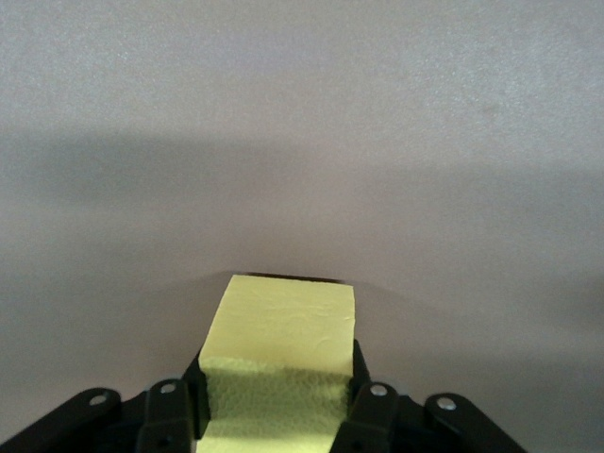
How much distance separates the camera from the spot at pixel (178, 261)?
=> Roughly 18.7 centimeters.
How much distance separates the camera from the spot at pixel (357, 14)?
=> Roughly 15.2 centimeters.
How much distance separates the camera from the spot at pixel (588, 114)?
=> Roughly 16.0 centimeters.
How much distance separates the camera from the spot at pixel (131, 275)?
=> Roughly 19.1 centimeters.
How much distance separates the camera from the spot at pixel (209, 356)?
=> Roughly 12.8 centimeters.
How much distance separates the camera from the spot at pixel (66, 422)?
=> Roughly 9.6 centimeters.
